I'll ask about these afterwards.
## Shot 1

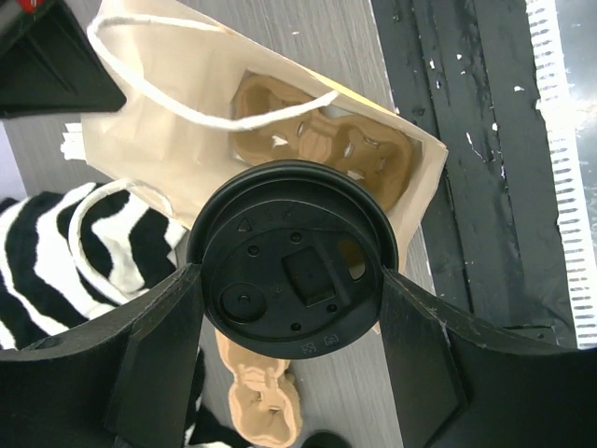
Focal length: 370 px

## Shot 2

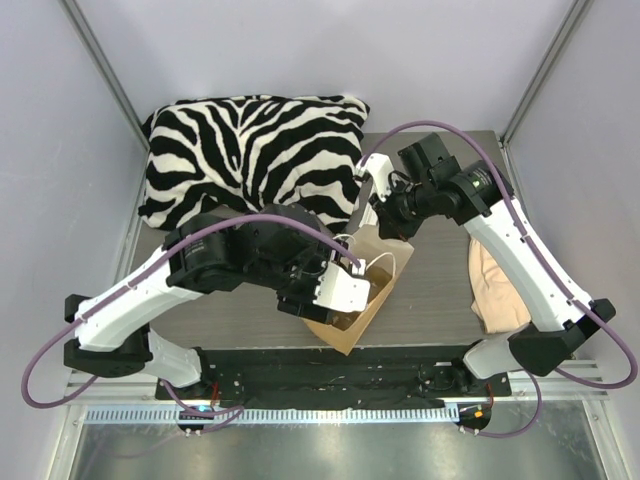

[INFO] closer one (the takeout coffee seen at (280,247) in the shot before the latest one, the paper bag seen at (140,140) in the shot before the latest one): takeout coffee
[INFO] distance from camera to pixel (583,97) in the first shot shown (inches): 14.5
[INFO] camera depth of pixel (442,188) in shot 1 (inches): 17.2
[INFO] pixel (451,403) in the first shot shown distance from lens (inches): 2.8
